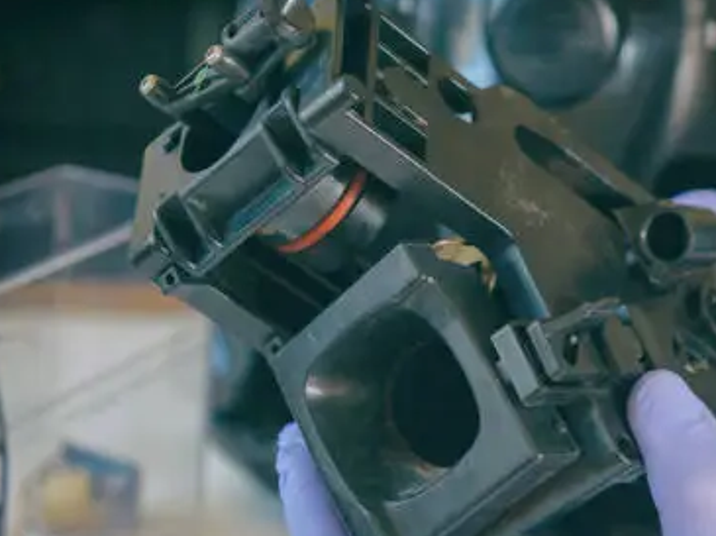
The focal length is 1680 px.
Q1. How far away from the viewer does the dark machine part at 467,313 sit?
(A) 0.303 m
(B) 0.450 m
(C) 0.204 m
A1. (B) 0.450 m

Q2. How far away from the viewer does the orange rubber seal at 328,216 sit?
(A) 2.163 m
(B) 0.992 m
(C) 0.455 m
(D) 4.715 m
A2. (C) 0.455 m

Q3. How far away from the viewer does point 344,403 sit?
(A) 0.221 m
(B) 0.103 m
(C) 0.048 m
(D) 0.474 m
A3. (D) 0.474 m

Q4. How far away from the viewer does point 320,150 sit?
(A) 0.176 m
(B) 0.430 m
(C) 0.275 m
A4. (B) 0.430 m

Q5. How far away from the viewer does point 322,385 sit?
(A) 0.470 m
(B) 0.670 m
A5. (A) 0.470 m

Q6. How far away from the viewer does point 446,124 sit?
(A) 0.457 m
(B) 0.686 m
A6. (A) 0.457 m

